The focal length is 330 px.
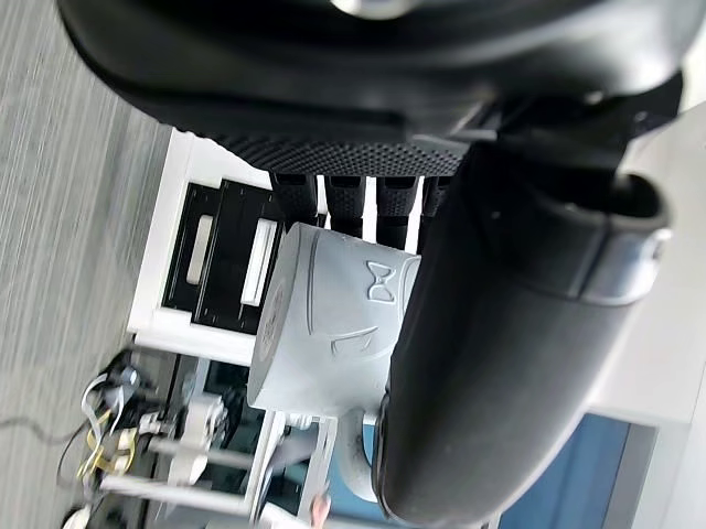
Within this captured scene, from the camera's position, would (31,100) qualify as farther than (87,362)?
No

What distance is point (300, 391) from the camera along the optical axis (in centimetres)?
10.5

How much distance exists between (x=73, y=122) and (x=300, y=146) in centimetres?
127.1

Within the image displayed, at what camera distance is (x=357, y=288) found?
0.354 feet

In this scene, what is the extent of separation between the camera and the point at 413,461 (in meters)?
0.063

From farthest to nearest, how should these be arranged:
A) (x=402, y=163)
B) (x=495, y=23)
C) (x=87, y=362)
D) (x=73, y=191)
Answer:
1. (x=87, y=362)
2. (x=73, y=191)
3. (x=402, y=163)
4. (x=495, y=23)

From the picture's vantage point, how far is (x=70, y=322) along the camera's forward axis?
109.2 cm

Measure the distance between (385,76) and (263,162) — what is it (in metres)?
0.056

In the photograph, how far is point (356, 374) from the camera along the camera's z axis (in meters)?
0.104

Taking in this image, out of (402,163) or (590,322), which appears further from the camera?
(402,163)

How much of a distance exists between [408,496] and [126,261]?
158.4cm

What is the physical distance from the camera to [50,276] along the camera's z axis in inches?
38.38

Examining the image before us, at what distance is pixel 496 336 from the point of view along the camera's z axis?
1.83 inches

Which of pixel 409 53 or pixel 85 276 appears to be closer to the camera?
pixel 409 53

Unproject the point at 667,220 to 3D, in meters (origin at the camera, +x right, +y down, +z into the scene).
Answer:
(0.040, -0.008, 0.044)

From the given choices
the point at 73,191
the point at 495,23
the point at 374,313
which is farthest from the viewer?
the point at 73,191

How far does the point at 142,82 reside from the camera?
0.046 metres

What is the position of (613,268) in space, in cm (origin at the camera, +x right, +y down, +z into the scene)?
(3.1, -0.2, 4.2)

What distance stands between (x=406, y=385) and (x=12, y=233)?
3.999 ft

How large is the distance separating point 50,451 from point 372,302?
1612mm

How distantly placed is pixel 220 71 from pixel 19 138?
1176mm

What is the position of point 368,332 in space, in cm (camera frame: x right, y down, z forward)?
(0.0, 1.6, 10.5)

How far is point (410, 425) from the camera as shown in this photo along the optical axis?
0.061 metres
